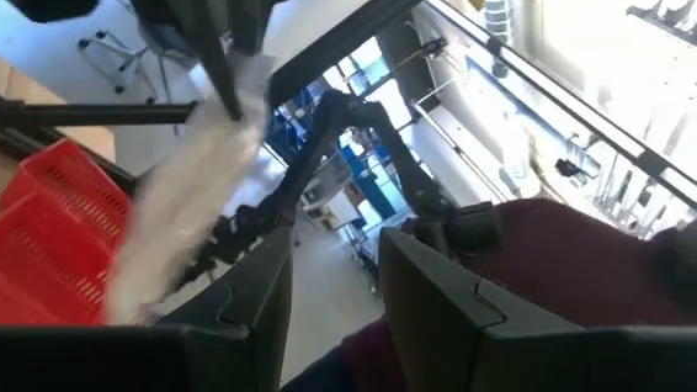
Q1. What move in the plane perpendicular to the gripper's axis makes the tool tip face the orange basket at [25, 275] head-on?
A1. left 0.293 m, down 0.176 m

Q2. the depth at the orange basket at [25, 275]?
A2. 0.397 m

